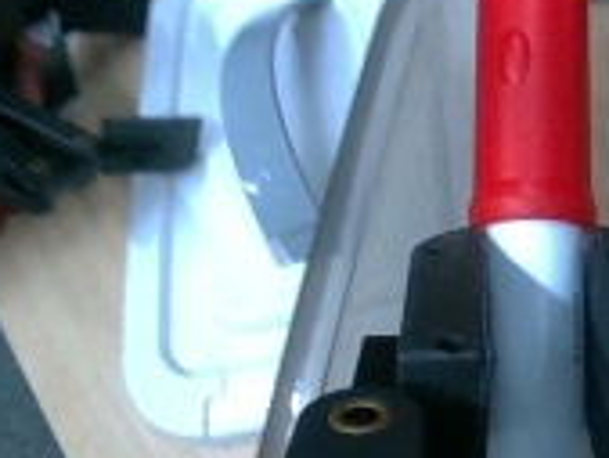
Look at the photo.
### In this image, which is closer: point column 300, row 203 or point column 390, row 135?
[A] point column 390, row 135 [B] point column 300, row 203
[A] point column 390, row 135

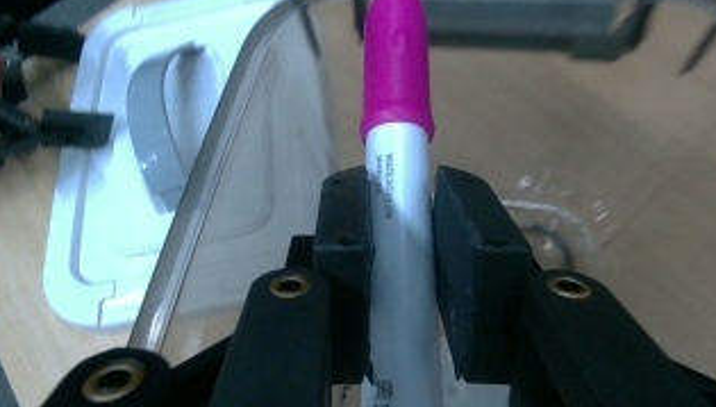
### In this image, which is closer: point column 535, row 12 or point column 182, row 339?
[A] point column 182, row 339 [B] point column 535, row 12
[A] point column 182, row 339

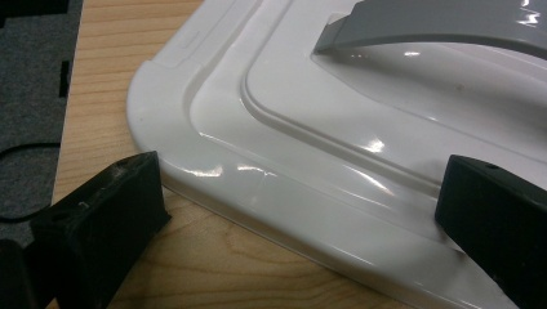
### In this image, which is closer: point column 428, row 295 or point column 172, row 86?
[A] point column 172, row 86 [B] point column 428, row 295
[B] point column 428, row 295

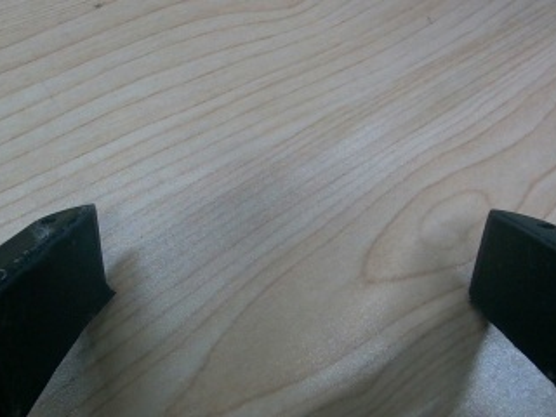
### In this image, which is closer: point column 273, row 80 or point column 320, row 390?
[A] point column 320, row 390 [B] point column 273, row 80
[A] point column 320, row 390

